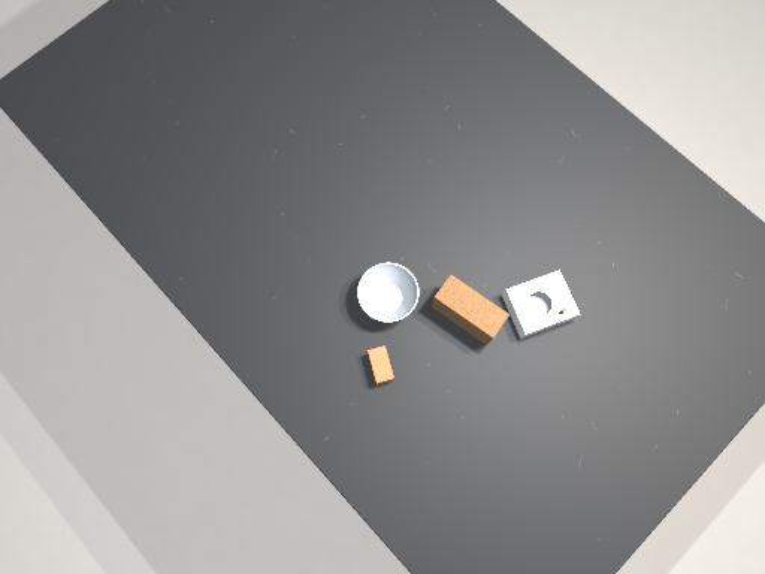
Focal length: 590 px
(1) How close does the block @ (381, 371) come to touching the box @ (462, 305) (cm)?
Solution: 10.5cm
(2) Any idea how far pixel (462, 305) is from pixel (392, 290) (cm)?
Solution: 13.2cm
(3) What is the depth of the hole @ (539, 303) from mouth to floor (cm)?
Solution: 2.8cm
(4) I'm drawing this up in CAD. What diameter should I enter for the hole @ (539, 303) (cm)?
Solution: 4.0cm
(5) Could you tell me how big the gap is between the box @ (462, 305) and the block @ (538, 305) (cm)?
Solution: 1.8cm
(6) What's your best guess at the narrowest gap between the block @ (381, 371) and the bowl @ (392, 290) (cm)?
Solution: 3.9cm
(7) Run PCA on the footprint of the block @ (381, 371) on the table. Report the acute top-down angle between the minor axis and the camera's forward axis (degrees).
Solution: 75 deg
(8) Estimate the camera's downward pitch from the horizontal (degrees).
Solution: 75 deg
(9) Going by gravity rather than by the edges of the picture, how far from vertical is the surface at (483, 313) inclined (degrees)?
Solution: 90 deg
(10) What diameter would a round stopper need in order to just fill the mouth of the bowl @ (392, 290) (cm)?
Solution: 9.5cm
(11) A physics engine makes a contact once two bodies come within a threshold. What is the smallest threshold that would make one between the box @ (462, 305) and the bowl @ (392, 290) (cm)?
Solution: 2.4cm
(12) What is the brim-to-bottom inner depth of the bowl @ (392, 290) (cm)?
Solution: 4.0cm
